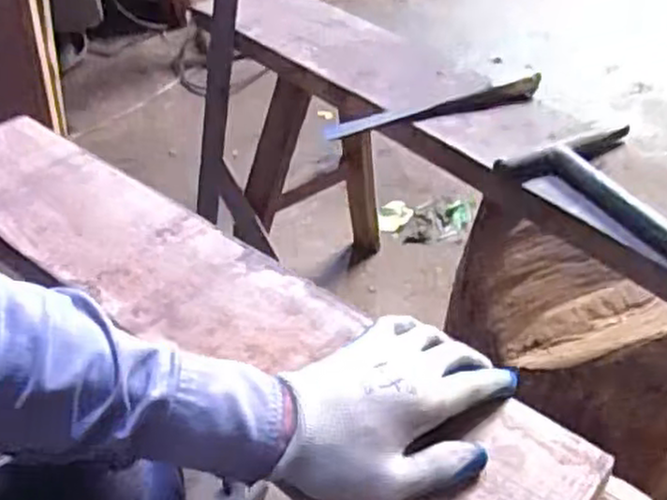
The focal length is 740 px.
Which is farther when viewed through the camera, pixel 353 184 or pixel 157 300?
pixel 353 184

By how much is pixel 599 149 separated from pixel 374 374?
17.22 inches

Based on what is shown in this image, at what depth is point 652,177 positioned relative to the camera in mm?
720

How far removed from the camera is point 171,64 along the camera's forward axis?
1.794 meters

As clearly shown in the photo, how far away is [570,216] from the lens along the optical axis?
2.229 feet

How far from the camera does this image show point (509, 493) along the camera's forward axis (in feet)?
1.423

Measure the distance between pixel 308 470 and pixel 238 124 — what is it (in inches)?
55.64

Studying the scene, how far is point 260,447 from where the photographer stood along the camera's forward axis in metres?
0.408

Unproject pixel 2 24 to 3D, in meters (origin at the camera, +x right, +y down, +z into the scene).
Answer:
(-0.655, -0.446, 1.484)

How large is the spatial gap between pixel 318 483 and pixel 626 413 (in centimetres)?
43.1

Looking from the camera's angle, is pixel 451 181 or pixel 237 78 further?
pixel 237 78

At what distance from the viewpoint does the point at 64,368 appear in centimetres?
37.0

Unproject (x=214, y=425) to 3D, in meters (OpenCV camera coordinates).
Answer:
(-0.064, 0.094, 0.397)

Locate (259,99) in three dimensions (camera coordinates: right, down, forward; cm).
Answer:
(-16.8, -34.5, 169.9)

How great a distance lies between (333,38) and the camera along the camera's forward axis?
96.5cm

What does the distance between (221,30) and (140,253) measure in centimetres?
47.2

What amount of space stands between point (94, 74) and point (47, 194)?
1.197 meters

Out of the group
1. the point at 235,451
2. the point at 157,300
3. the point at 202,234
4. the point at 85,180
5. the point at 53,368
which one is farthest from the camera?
the point at 85,180

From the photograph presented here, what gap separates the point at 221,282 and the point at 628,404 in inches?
16.88

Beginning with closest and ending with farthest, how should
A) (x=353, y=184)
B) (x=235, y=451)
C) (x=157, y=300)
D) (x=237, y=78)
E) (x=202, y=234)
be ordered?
(x=235, y=451) < (x=157, y=300) < (x=202, y=234) < (x=353, y=184) < (x=237, y=78)

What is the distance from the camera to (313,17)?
0.992 metres

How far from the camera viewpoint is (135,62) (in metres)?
1.729
